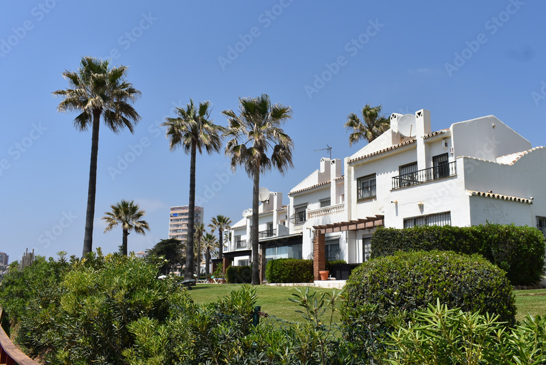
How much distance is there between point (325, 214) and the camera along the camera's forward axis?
3053 cm

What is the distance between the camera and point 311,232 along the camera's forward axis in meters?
30.6

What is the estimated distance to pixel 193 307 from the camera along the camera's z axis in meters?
5.12

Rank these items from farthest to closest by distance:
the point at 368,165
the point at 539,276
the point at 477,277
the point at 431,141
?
the point at 368,165 → the point at 431,141 → the point at 539,276 → the point at 477,277

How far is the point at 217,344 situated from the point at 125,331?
8.02 ft

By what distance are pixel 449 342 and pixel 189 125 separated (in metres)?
30.3

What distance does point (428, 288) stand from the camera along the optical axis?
5919 millimetres

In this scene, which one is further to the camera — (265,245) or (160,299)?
(265,245)

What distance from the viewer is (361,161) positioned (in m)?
28.4

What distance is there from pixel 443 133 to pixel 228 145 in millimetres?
14740

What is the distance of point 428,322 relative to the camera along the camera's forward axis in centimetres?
273

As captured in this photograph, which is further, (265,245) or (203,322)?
(265,245)

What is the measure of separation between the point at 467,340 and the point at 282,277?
26.3 metres

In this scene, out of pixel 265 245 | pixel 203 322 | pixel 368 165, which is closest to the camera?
pixel 203 322

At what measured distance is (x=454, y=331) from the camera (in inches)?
103

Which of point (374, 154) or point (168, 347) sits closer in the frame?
point (168, 347)

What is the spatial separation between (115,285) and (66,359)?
1601 mm

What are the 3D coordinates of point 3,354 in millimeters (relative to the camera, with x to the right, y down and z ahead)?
(-5633, 3582, 10344)

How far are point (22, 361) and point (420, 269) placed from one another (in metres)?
6.04

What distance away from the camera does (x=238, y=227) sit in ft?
168

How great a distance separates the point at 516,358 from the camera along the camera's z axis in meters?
2.27

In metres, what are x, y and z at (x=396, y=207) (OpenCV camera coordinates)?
(5.98, 1.20, 22.78)

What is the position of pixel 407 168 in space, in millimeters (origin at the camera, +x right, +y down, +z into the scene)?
(7248, -758, 25262)
